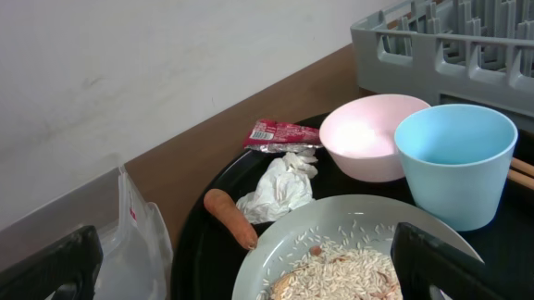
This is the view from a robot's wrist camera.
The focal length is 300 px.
If the photo were rotated 90 degrees clockwise, which would be further right: the red wrapper or the tissue? Return JSON.
=> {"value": "the red wrapper"}
Would turning the camera to the right make the bowl at <357, 128> drift toward the edge of the frame? Return JSON.
=> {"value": "no"}
